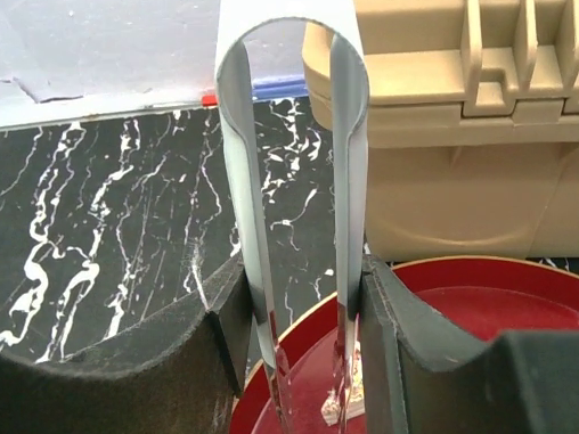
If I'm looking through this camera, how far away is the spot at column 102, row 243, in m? The spot at column 102, row 243 sits about 0.412 metres away.
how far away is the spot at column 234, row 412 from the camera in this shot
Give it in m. Maybe 0.106 metres.
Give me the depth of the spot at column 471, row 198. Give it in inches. 10.6 inches, roughly.
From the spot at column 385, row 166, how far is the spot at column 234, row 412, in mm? My estimate is 174 millimetres.
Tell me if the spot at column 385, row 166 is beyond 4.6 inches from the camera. yes
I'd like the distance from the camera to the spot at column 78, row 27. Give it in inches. 18.4 inches from the camera.
